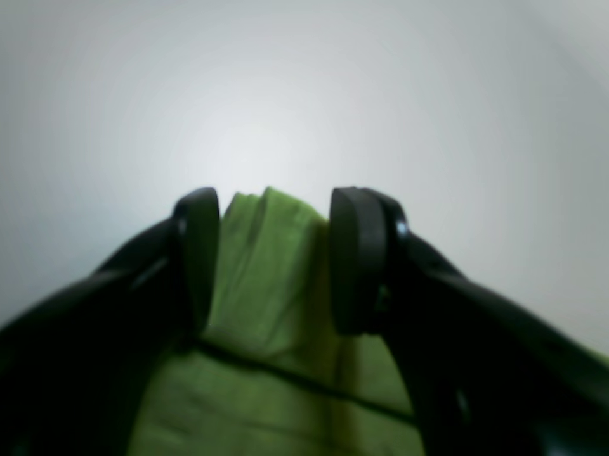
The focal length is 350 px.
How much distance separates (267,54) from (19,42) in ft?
0.356

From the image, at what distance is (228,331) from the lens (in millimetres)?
108

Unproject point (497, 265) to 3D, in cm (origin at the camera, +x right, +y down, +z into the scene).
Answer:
(8.9, 1.8, 16.8)

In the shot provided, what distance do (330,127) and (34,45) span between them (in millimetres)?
135

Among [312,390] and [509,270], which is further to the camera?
[509,270]

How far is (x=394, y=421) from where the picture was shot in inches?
5.12

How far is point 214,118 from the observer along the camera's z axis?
151mm

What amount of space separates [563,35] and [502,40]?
0.051 m

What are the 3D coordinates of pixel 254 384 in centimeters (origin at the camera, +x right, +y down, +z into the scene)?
(-1.8, 5.6, 12.1)

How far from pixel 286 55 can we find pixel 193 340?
14.0 centimetres

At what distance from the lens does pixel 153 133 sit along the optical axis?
14.2 cm

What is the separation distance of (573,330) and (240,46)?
20.8cm

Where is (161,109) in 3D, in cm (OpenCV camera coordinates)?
(-6.3, -5.2, 14.6)

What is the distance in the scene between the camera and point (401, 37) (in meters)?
0.196

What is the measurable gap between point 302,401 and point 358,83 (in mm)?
150

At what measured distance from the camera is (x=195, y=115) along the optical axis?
0.490ft

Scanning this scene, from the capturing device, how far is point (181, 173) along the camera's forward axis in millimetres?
140

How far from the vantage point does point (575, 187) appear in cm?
19.5

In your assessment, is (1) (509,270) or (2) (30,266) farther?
(1) (509,270)

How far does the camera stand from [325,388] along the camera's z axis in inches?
4.92

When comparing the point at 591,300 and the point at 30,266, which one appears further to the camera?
the point at 591,300
